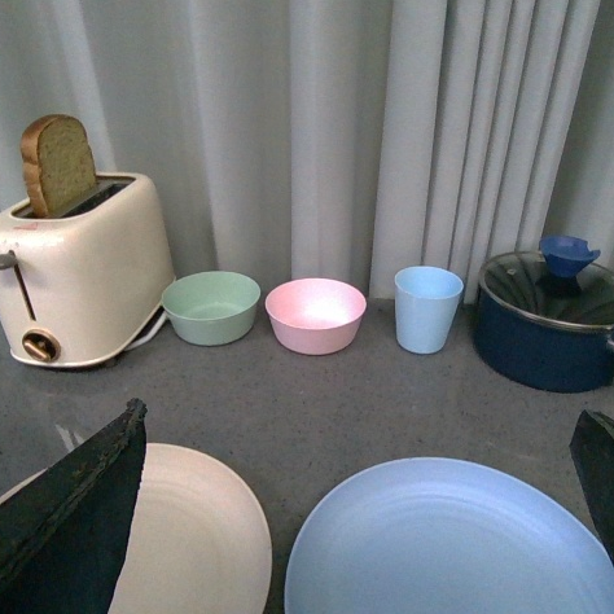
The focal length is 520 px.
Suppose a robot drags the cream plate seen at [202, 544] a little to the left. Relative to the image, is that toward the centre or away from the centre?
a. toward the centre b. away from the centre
b
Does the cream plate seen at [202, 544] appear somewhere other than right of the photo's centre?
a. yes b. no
a
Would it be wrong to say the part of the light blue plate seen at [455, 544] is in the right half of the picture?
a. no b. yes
a
